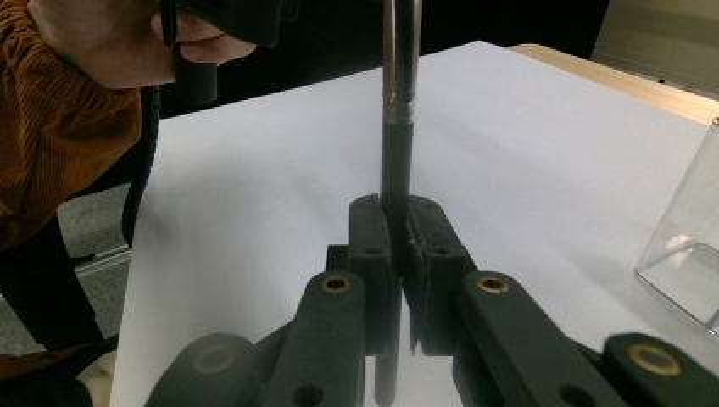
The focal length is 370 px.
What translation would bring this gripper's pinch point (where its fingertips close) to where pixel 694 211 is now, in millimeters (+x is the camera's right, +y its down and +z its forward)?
(153, -2, 64)

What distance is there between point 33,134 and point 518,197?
343 mm

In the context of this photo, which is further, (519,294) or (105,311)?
(105,311)

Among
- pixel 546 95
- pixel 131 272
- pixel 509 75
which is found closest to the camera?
pixel 131 272

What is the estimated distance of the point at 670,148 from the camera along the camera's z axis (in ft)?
1.014

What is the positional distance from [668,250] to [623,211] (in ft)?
0.236

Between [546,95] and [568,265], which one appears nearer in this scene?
[568,265]

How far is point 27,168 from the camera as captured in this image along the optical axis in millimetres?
254

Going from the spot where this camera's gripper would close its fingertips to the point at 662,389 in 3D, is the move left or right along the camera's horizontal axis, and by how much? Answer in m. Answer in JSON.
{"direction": "right", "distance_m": 0.030}

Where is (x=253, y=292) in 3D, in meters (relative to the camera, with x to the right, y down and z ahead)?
(-0.069, 0.059, 0.242)

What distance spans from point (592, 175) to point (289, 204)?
0.249 m

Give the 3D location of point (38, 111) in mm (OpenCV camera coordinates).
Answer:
(-203, -58, 232)

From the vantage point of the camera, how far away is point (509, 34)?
1001mm

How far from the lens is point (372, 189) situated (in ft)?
1.034

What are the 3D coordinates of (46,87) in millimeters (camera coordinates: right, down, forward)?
(-192, -71, 225)

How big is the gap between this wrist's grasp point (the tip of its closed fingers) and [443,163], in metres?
0.234

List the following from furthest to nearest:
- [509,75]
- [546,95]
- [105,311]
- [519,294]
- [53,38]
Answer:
[105,311] → [509,75] → [546,95] → [53,38] → [519,294]

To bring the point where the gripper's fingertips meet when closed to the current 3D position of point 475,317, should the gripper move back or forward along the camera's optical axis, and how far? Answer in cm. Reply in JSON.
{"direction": "back", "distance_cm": 4.9}

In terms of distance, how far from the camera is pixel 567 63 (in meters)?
0.524

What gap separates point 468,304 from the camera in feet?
0.217

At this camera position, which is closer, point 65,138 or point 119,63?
point 119,63

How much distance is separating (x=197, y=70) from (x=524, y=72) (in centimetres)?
39.9

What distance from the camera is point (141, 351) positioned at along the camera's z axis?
21.6 centimetres

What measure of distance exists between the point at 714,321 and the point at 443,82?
36.2 centimetres

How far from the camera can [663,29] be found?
48.20 inches

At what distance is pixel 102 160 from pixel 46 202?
5.7cm

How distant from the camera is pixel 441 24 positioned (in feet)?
2.940
